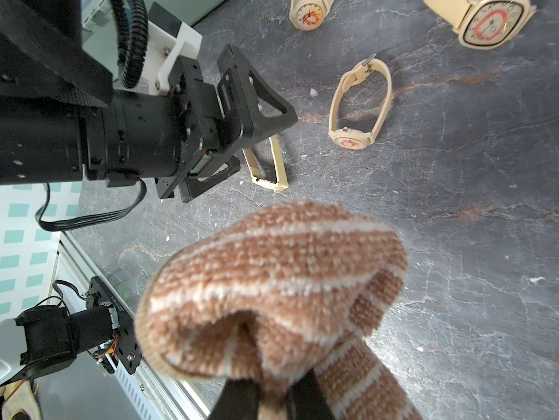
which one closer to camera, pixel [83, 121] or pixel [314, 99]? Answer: Pixel [83, 121].
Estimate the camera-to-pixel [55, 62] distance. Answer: 0.093m.
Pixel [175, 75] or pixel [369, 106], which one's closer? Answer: Pixel [175, 75].
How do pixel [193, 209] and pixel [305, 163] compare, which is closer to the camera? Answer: Pixel [305, 163].
